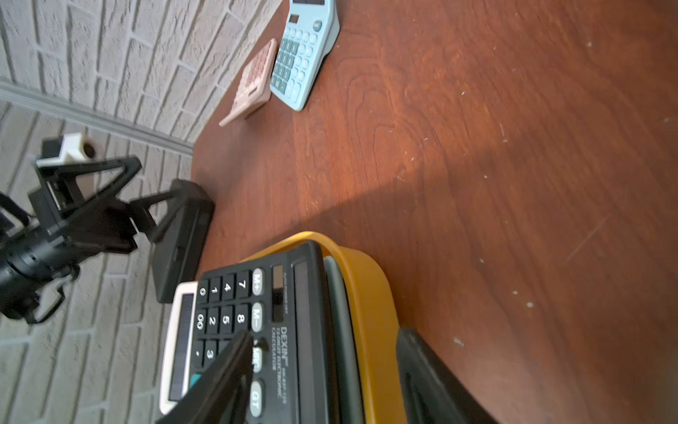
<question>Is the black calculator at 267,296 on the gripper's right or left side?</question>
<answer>Confirmed: left.</answer>
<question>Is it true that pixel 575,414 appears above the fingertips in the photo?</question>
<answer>No.</answer>
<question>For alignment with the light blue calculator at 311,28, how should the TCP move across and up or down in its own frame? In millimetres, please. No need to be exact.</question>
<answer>Go 22 mm left and 143 mm up.</answer>
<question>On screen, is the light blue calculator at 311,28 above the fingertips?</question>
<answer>Yes.</answer>
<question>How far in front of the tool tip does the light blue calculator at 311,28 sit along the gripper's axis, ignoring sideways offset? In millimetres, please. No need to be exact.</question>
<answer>Approx. 305 mm.</answer>
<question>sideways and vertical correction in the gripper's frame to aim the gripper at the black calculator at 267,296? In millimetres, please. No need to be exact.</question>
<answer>It's 41 mm left and 32 mm down in the gripper's frame.</answer>
